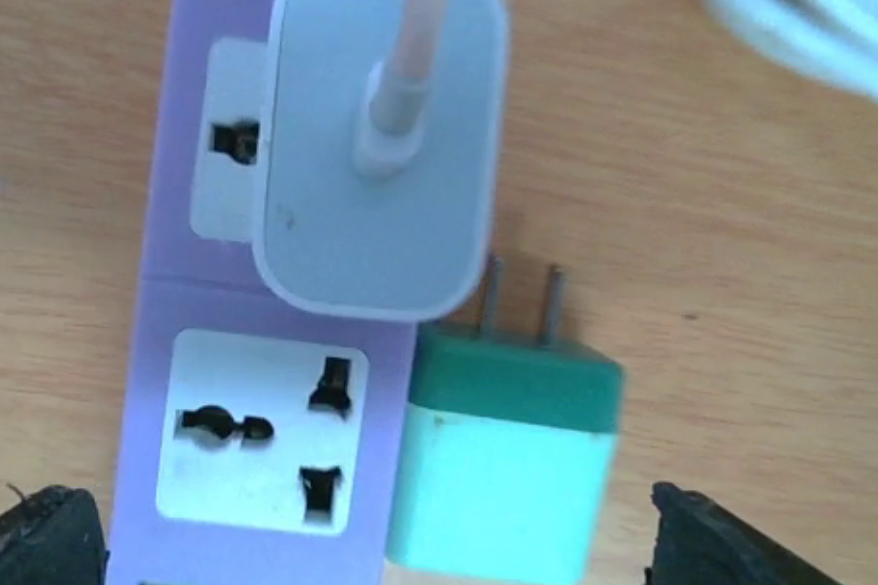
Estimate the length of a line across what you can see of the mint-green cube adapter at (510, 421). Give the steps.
Real size ≈ 4.0 cm
Endpoints: (408, 407), (618, 436)
Size in pixels = √((618 - 408)² + (436 - 407)²) = 212 px
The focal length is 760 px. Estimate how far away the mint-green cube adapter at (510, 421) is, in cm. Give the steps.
Distance from the camera = focal length · real size / size in pixels = 760 · 4.0 / 212 = 14.3 cm
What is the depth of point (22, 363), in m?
0.158
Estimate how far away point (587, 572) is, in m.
0.169
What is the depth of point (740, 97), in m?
0.164
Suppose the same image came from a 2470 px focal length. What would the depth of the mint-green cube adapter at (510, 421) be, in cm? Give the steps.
Distance from the camera = focal length · real size / size in pixels = 2470 · 4.0 / 212 = 46.6 cm
